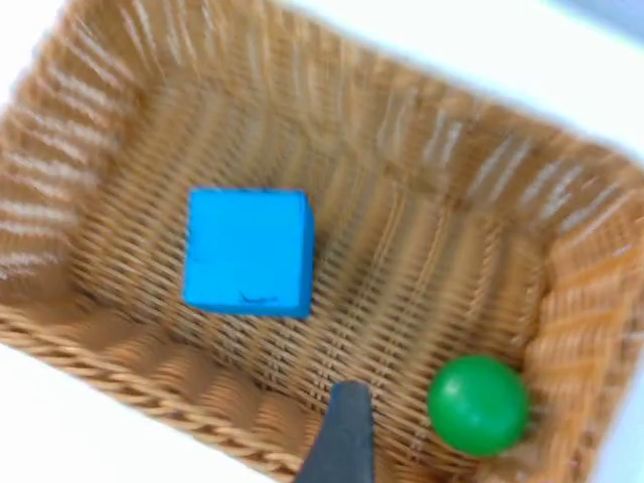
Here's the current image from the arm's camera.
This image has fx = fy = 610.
Side to side, the width of the green ball is about 44 millimetres.
The camera is separated from the green ball by 269 millimetres.
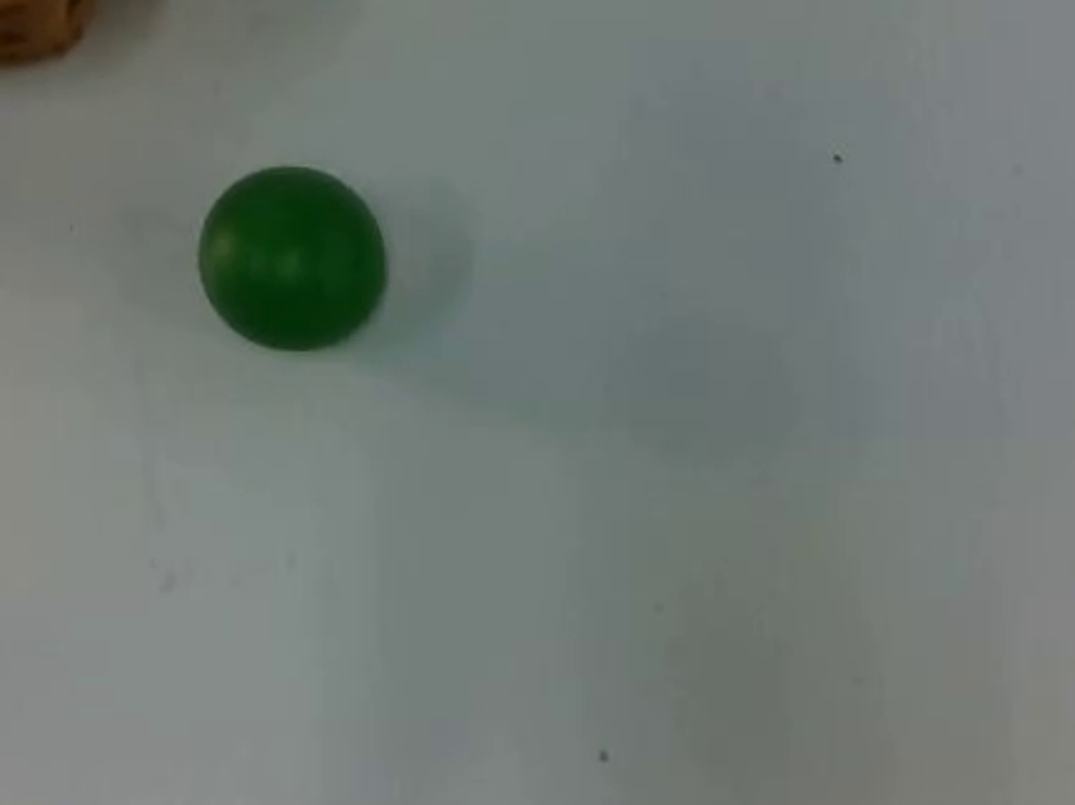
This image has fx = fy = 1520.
The camera is separated from the green ball by 356 millimetres.
